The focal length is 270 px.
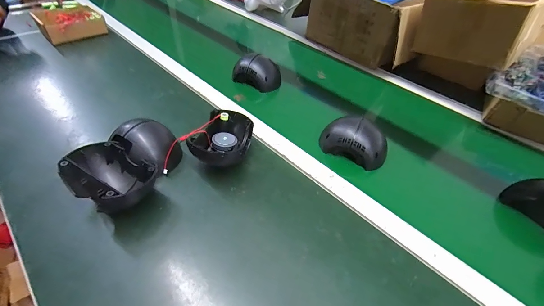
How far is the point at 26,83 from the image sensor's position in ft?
2.155

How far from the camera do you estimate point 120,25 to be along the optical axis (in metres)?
0.867

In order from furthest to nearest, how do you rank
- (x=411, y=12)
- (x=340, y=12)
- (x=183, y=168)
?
(x=340, y=12) > (x=411, y=12) > (x=183, y=168)

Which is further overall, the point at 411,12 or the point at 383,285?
the point at 411,12

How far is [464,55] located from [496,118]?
7.06 inches

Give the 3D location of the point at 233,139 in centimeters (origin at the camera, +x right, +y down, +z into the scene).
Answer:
(-6.8, -2.4, 47.1)

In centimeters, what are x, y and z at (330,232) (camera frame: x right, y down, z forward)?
(8.8, 12.0, 39.9)

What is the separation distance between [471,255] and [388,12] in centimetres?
60.4

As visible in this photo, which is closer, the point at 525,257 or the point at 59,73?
the point at 525,257

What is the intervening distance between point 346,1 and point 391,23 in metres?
0.156

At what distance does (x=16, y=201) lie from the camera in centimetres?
40.5

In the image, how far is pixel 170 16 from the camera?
4.941ft

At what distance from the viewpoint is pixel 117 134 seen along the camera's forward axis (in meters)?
0.446

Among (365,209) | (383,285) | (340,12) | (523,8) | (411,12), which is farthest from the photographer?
(340,12)

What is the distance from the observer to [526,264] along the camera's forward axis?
453mm

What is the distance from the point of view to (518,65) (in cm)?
69.8

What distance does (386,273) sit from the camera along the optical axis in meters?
0.361

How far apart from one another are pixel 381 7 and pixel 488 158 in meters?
0.479

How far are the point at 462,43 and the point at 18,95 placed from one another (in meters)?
1.078

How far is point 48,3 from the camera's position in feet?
3.201

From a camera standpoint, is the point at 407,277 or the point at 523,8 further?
the point at 523,8

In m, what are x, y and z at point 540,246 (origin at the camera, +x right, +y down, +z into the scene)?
(0.440, 0.153, 0.434)

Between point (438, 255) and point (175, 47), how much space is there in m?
1.612
